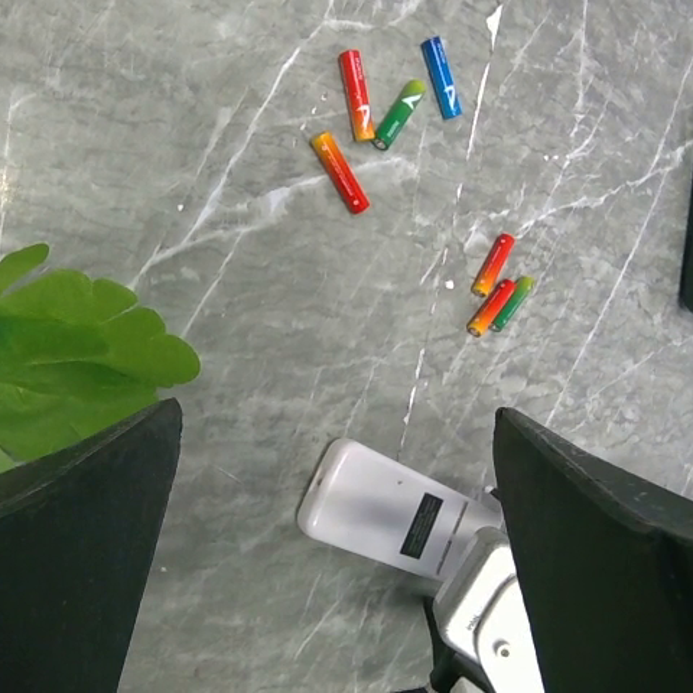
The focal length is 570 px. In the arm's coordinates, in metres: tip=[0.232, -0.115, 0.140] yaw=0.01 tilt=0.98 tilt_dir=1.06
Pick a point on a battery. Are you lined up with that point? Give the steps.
Battery: pixel (433, 49)
Spot straight below the gripper: (176, 368)
Offset right in the picture ≈ 0.139 m
Offset up in the picture ≈ 0.171 m
Picture right, in the arm's axes = (cos(yaw), sin(yaw)) = (cos(0.01), sin(0.01)) = (1.000, 0.010)
Picture up, in the arm's axes = (-sin(yaw), cos(yaw)) = (-0.010, 1.000)
Move = offset right * picture right + offset up * picture up = 0.139 * (1.000, 0.010) + 0.171 * (-0.010, 1.000) = (0.137, 0.172) m
Target = tip + move = (0.232, -0.115) + (0.137, 0.172) = (0.369, 0.057) m
Length of the move = sqrt(0.137^2 + 0.172^2) = 0.220 m
Lined up (within 0.02 m)? 0.220 >= 0.02, so no
